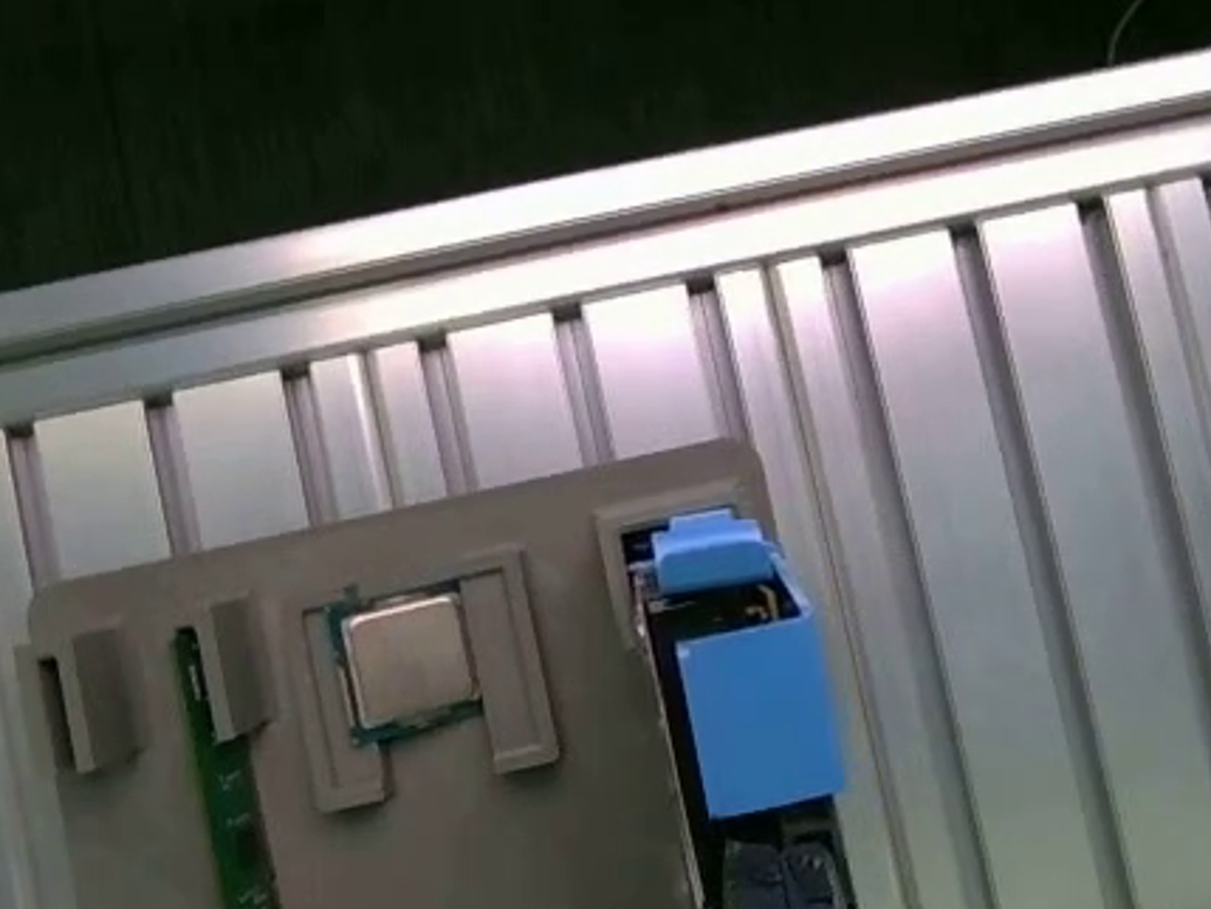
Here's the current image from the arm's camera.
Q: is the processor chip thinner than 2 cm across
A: Nope.
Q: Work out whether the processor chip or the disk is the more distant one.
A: The processor chip.
